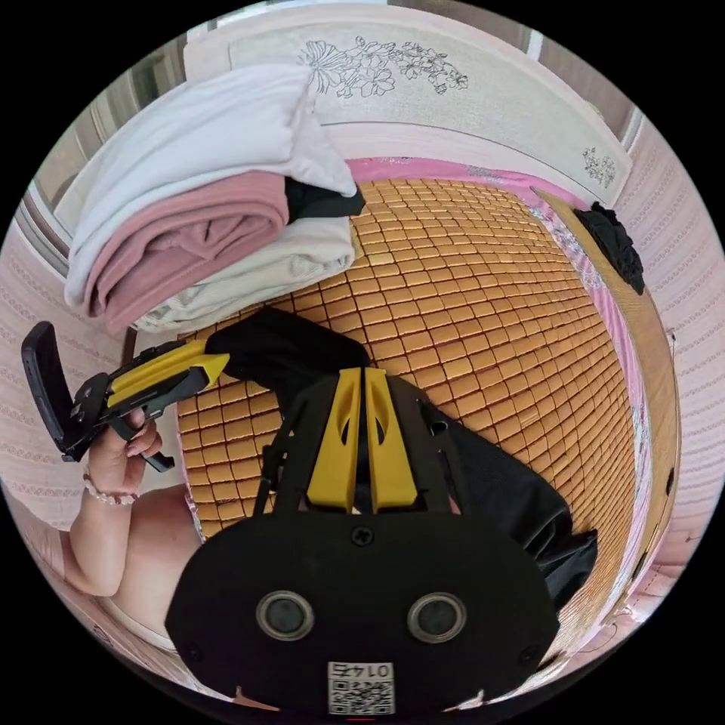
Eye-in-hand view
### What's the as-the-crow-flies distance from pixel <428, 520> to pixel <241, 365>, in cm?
24.2 cm.

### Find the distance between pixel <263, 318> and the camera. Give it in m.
0.236 m.

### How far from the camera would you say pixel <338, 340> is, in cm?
23.2 cm.

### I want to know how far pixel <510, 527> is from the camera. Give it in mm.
176 mm.

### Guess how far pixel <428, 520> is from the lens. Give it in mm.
47 mm.

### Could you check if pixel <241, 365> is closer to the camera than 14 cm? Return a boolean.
False

